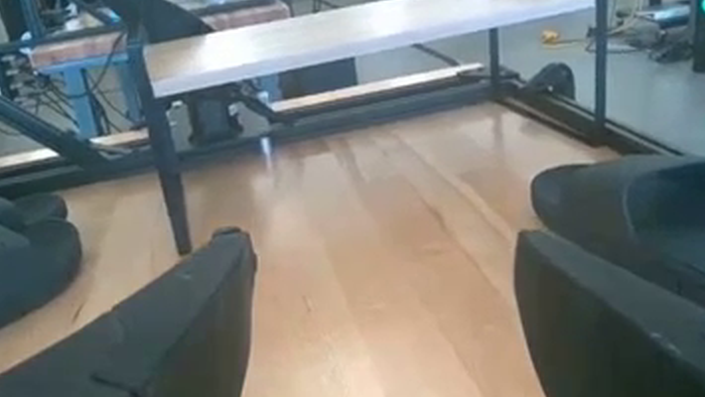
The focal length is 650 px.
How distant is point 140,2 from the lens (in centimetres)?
64.8

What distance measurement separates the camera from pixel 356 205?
58.0cm

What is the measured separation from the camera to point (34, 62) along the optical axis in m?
1.672

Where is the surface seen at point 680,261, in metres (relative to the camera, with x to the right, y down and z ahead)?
(0.192, 0.036, 0.387)

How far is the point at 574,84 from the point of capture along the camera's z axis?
0.763 meters

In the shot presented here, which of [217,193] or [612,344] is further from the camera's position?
[217,193]

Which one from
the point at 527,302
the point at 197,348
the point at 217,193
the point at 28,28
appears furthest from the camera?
the point at 28,28

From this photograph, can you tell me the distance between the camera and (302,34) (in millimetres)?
566

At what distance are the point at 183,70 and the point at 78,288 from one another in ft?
0.627

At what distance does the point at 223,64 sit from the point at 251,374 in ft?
0.804

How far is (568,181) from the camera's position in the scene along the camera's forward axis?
18.50 inches

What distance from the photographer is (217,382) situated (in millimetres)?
82

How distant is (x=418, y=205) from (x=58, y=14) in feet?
5.658

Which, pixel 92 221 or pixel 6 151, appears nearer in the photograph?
pixel 92 221

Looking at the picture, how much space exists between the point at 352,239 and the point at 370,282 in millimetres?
68

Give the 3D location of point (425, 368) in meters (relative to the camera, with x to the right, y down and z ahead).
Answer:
(0.041, 0.095, 0.374)

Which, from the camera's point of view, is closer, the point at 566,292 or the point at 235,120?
the point at 566,292

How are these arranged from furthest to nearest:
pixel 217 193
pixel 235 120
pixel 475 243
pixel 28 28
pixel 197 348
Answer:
pixel 28 28, pixel 235 120, pixel 217 193, pixel 475 243, pixel 197 348

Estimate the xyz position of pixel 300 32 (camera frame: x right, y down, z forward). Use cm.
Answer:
(-4.7, -15.0, 57.7)

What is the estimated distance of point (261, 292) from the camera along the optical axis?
1.543ft

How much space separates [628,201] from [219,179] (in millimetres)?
413

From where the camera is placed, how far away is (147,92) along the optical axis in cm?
49.8

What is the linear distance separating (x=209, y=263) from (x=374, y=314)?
346 mm
